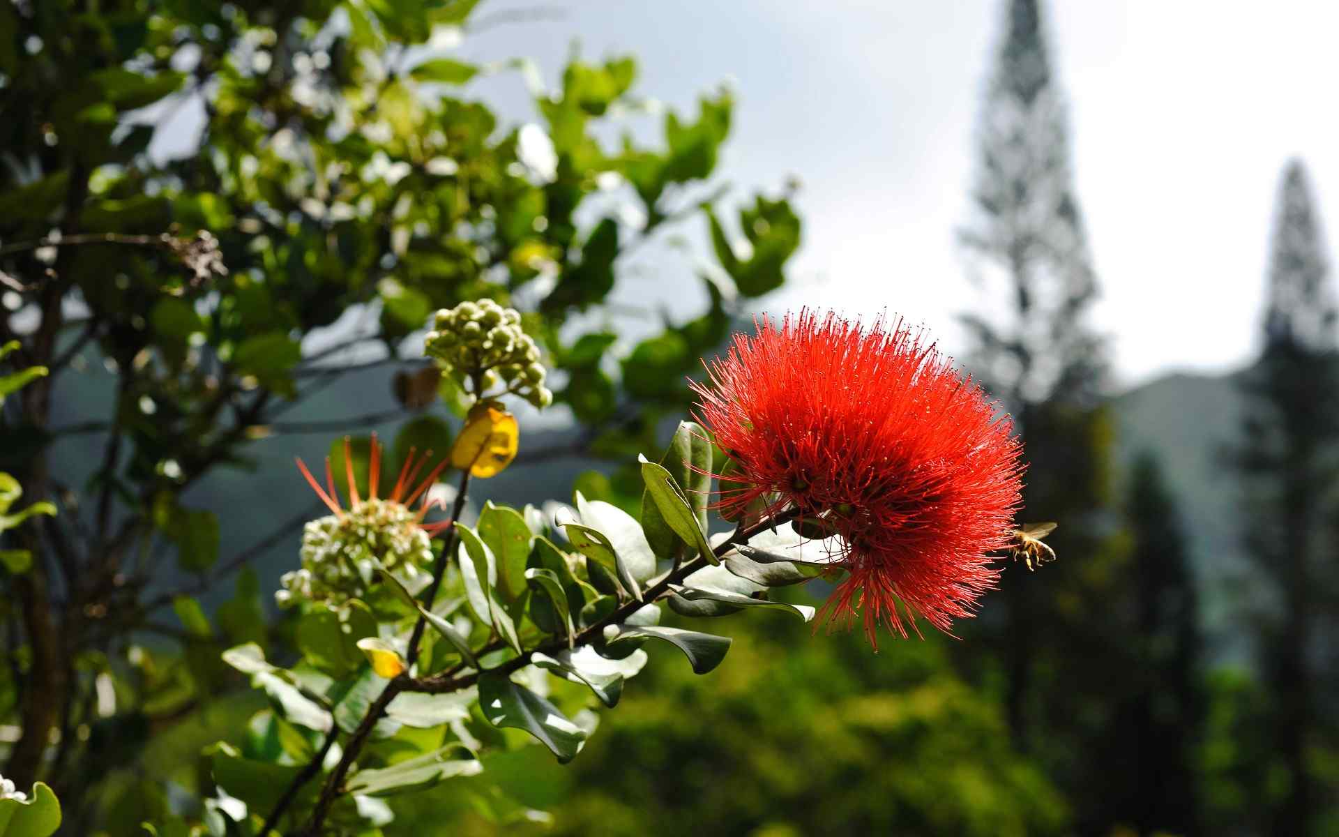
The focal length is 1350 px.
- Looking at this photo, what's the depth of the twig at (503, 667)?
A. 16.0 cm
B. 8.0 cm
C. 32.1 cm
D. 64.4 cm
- C
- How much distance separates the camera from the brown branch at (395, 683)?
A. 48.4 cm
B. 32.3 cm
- B
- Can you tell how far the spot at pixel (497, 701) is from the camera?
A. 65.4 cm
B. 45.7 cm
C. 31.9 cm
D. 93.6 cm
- C
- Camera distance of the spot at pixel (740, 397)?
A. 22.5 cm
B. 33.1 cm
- B
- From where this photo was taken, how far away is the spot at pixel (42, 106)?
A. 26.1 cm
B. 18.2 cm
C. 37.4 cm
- C
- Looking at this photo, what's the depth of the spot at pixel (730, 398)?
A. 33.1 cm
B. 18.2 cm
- A
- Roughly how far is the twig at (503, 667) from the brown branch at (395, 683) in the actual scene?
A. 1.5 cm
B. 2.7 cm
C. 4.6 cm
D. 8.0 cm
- B
